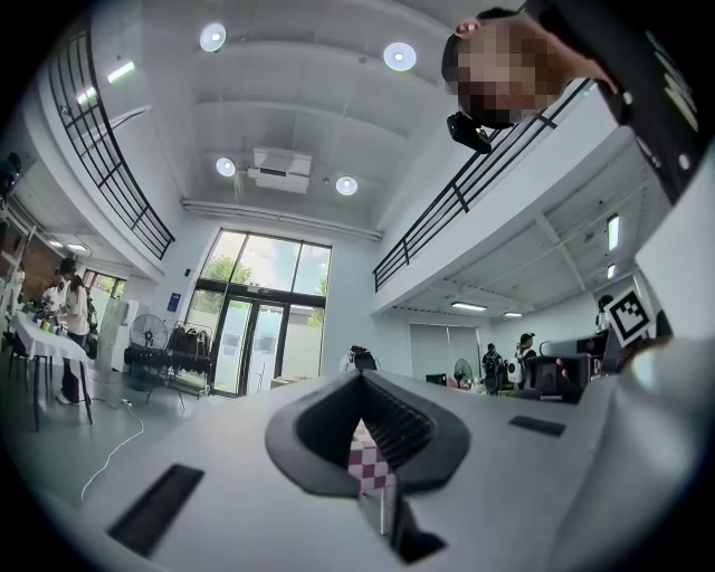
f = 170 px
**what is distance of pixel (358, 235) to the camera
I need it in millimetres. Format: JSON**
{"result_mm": 4899}

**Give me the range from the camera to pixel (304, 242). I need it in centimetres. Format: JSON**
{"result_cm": 486.5}

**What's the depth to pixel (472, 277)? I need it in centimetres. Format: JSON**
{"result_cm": 284.8}

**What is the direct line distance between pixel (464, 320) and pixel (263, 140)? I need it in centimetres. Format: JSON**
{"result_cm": 826.3}

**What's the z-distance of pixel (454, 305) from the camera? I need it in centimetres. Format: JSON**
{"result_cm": 325.6}

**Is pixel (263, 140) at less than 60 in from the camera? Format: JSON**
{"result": false}

